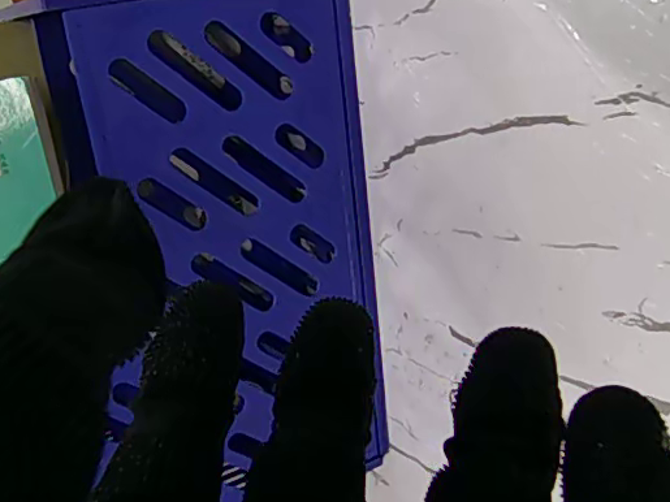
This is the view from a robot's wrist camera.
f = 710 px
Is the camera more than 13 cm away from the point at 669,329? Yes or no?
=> Yes.
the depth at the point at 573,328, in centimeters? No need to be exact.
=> Roughly 25 cm.
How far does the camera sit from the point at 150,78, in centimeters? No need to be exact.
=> Approximately 28 cm.
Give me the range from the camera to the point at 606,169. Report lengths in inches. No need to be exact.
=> 9 in, roughly.
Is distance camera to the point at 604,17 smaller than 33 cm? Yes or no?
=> Yes.
